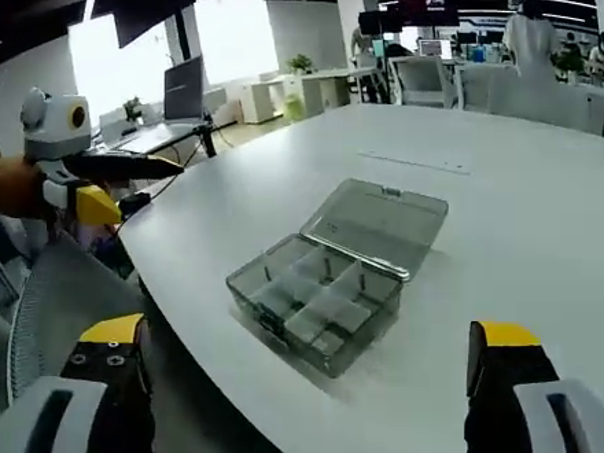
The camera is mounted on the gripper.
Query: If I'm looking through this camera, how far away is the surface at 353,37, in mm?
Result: It's roughly 4307 millimeters from the lens.
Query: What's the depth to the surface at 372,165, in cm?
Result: Depth: 65.1 centimeters.
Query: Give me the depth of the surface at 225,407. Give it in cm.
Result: Approximately 24.3 centimeters.
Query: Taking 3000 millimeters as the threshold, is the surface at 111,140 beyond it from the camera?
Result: No.
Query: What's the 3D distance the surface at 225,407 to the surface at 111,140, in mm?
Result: Best guess: 2684 millimeters.
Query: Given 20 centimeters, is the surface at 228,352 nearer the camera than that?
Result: No.
